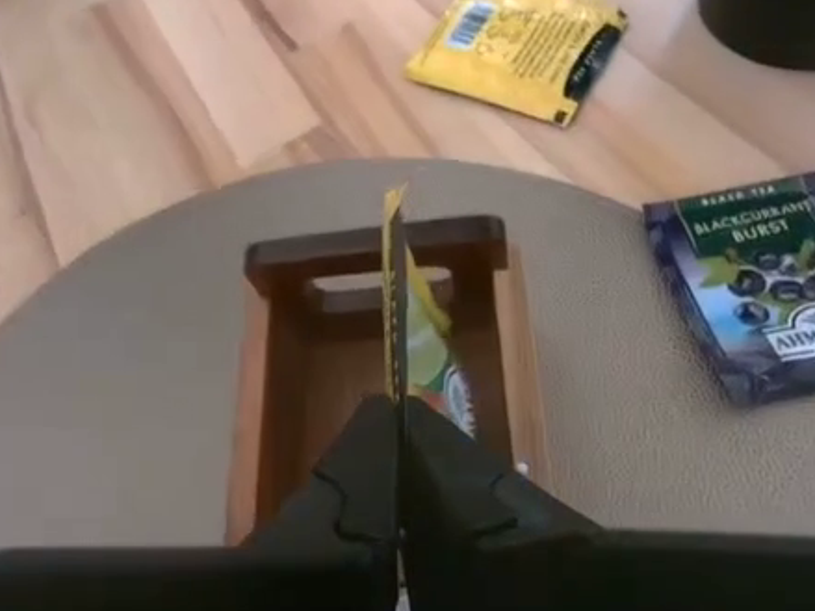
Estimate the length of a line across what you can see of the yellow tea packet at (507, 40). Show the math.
Actual span ~ 7.3 cm
Endpoints: (440, 20), (600, 69)
Span in pixels = sqrt((600 - 440)**2 + (69 - 20)**2) = 167 px
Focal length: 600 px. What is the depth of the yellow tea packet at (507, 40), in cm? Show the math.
Distance from the camera = focal length * actual span / span in pixels = 600 * 7.3 / 167 = 26.2 cm
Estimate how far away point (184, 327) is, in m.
0.239
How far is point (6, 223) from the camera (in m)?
0.290
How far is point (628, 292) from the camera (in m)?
0.202
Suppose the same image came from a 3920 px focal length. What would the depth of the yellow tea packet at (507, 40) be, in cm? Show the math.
Distance from the camera = focal length * actual span / span in pixels = 3920 * 7.3 / 167 = 171.4 cm
